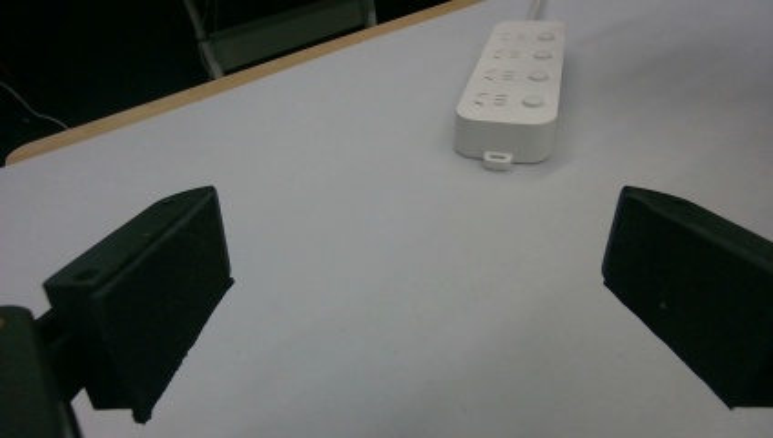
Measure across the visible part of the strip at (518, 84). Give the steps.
Actual span ≈ 6.8 cm
Opposite edges: (470, 80), (561, 89)
Span in pixels = √((561 - 470)² + (89 - 80)²) = 91 px
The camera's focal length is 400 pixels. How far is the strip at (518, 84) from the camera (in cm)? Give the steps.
Depth = focal length × actual span / span in pixels = 400 × 6.8 / 91 = 29.9 cm
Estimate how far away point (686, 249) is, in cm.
7.2
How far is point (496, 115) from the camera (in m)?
0.270
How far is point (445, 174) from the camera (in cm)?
28.2
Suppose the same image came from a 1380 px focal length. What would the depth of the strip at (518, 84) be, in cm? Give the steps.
Depth = focal length × actual span / span in pixels = 1380 × 6.8 / 91 = 103.1 cm
